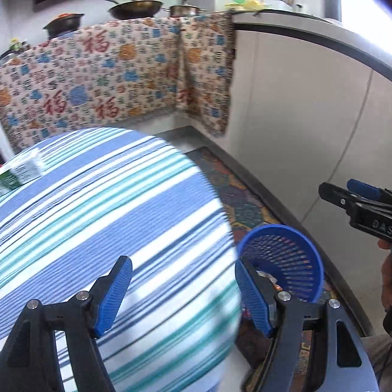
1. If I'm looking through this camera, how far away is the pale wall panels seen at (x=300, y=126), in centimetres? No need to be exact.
50 centimetres
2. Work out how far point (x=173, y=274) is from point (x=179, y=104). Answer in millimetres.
934 millimetres
